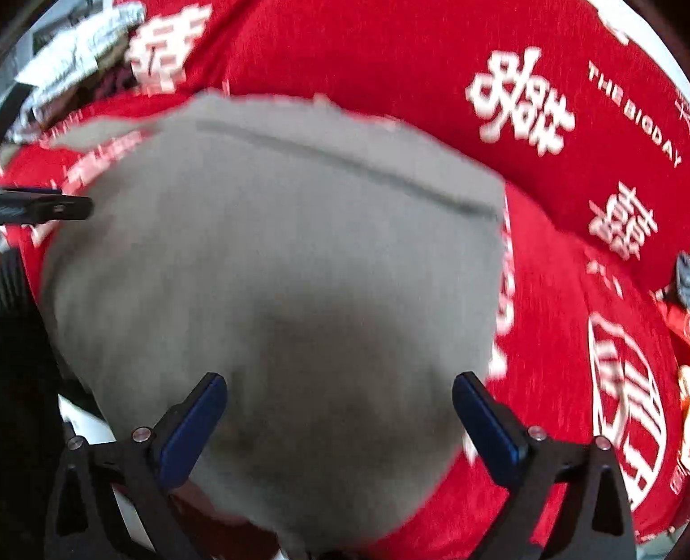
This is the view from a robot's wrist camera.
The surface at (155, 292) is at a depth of 13.0 cm.
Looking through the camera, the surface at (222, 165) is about 20.0 cm away.
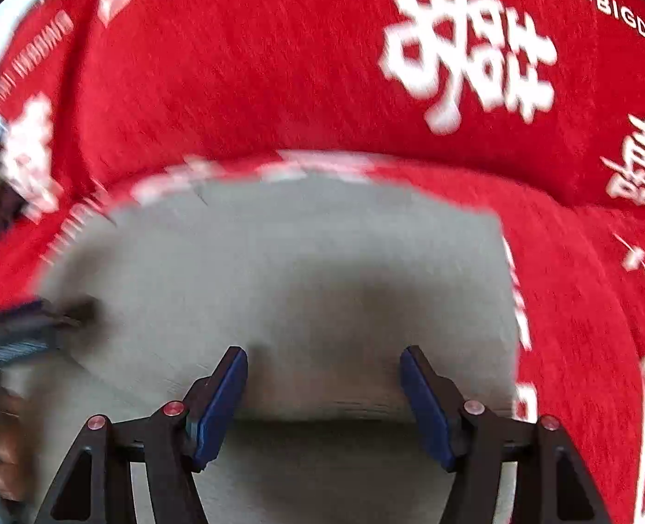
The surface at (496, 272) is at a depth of 16.5 cm.
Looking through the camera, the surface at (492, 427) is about 6.1 cm away.
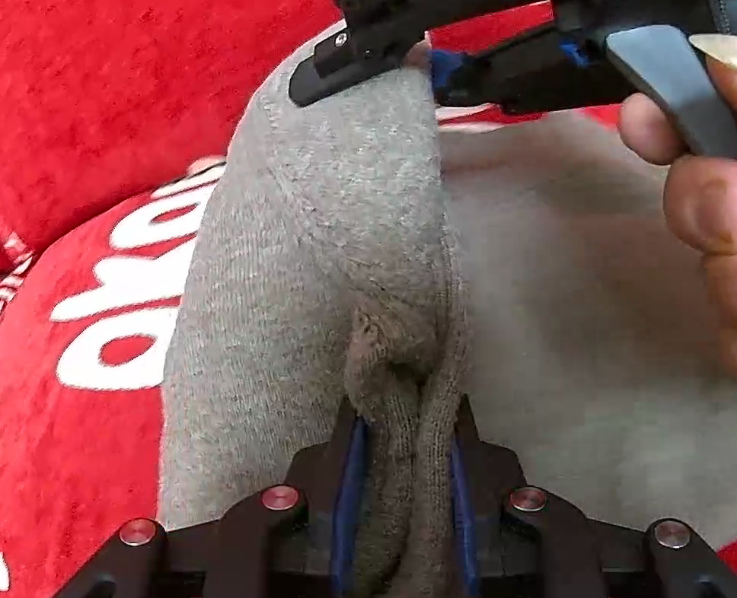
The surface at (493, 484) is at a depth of 8.4 cm.
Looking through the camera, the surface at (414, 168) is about 13.4 cm away.
